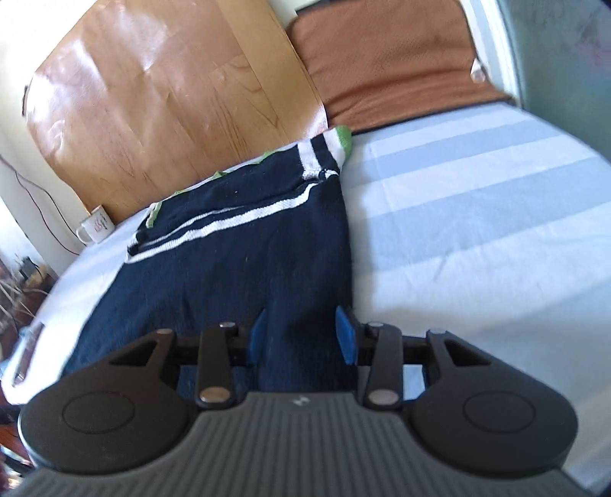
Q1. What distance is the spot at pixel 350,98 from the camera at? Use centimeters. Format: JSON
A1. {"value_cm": 47.6}

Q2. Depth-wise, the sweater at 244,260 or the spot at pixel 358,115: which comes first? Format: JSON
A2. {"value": "sweater at 244,260"}

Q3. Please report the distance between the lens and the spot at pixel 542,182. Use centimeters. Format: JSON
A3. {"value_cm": 19.4}

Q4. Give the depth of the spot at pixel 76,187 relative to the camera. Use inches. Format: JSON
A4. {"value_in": 25.1}

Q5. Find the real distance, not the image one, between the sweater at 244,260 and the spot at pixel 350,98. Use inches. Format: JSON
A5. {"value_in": 15.2}

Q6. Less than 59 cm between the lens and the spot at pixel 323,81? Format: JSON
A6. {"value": true}

